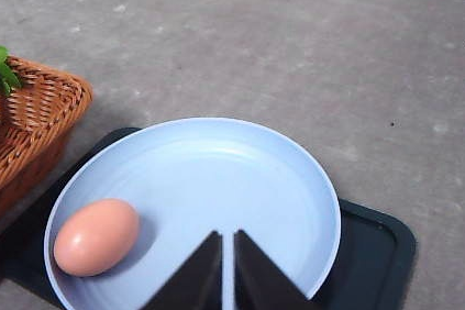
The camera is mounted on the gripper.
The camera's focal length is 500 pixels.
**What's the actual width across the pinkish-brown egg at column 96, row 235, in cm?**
Roughly 5.8 cm

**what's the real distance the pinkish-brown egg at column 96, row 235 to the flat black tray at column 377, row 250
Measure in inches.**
Roughly 7.5 in

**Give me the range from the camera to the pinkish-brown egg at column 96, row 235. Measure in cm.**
Roughly 31.1 cm

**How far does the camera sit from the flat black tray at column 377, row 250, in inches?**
Roughly 13.6 in

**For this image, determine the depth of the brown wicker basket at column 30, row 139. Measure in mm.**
Roughly 356 mm

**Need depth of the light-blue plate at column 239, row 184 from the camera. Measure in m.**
Roughly 0.386 m

